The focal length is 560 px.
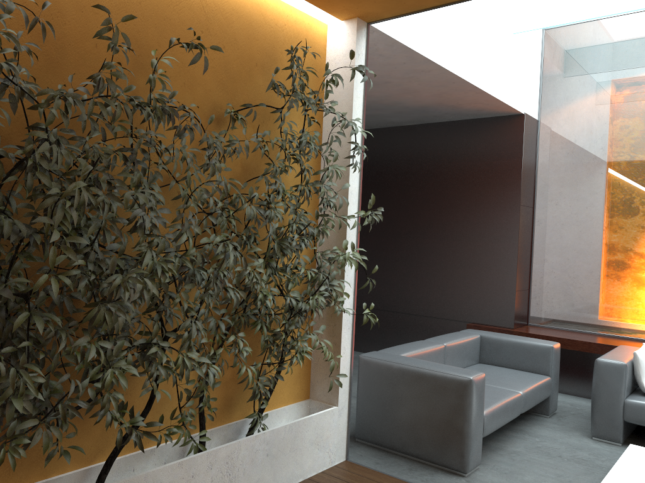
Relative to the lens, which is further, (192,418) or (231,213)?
(192,418)

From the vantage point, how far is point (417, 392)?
386cm

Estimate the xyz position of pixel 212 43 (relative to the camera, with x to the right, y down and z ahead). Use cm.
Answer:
(-61, -110, 309)

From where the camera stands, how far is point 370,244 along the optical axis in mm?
7430

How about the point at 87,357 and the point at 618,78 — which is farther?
the point at 618,78

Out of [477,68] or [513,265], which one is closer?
[477,68]

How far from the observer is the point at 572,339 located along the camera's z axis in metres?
5.74

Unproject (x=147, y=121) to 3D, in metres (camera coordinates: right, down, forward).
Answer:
(-0.83, -0.57, 2.64)

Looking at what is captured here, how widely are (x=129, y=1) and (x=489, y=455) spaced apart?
3723 mm

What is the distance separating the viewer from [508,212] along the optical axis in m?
6.28

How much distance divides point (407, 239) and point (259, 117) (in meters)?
4.03

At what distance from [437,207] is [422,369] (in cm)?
330

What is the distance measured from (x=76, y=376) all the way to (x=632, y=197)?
18.6 feet

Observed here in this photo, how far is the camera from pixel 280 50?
3510mm

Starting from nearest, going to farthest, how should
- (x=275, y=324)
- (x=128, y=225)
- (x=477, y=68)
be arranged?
(x=128, y=225) → (x=275, y=324) → (x=477, y=68)

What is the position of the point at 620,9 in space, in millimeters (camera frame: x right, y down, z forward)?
(2776, -2160, 5199)

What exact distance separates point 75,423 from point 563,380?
16.3 ft

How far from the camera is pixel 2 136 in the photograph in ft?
7.46

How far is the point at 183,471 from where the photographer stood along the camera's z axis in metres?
2.75

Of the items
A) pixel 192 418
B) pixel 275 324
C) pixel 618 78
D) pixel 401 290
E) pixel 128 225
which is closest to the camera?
pixel 128 225

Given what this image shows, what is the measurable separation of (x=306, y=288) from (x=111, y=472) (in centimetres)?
164

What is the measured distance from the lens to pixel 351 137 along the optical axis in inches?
146

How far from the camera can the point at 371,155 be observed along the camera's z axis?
24.4 feet
